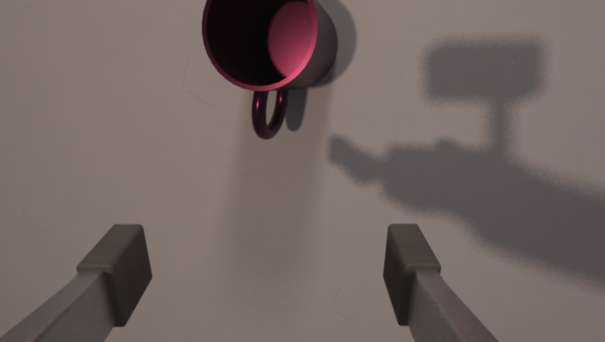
Shift the hand to face the point at (169,32): how much over and up or down?

left: 4.2 inches, up: 2.2 inches

Where along the depth axis is the mug at (269,50), counting from the camera?

around 12.3 inches

In the image from the wrist camera, what shift lines the gripper up on the point at (529,87)?

right: 7.2 inches, up: 0.8 inches

Follow the gripper's pointing line: does it get within 0.94 inches of the mug at (269,50)?

no

Tell me how far into the scene the point at (169,32) sits, measured from the camera.

around 13.1 inches

